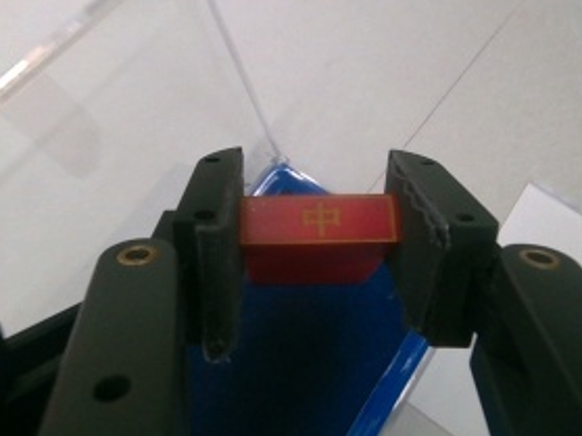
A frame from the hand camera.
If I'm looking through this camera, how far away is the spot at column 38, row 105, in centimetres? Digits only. 20.3
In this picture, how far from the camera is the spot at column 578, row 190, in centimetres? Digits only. 19.5
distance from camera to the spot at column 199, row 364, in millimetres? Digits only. 148
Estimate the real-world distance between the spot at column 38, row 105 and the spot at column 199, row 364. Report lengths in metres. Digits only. 0.141
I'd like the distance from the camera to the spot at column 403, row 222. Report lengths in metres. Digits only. 0.102
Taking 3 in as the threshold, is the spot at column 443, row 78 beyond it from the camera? yes
